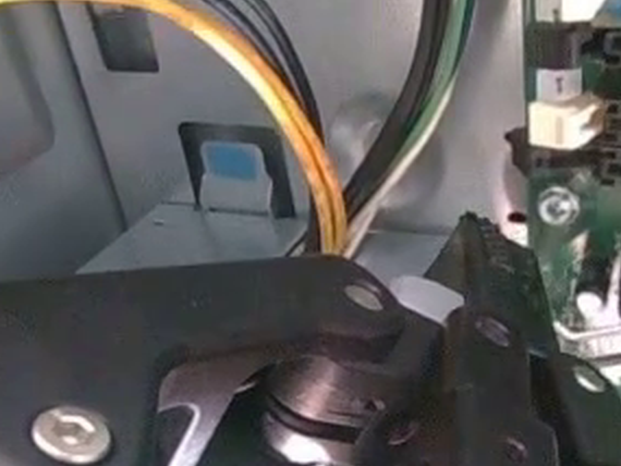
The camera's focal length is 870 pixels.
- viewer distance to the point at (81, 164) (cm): 22.1
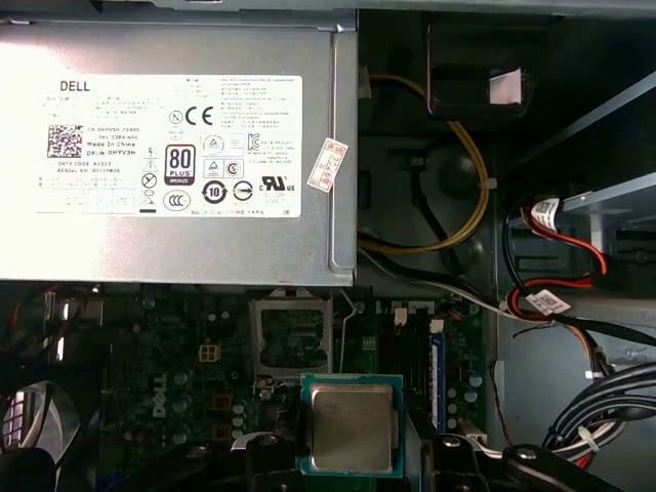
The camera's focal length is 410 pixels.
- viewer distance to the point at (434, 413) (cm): 23.1
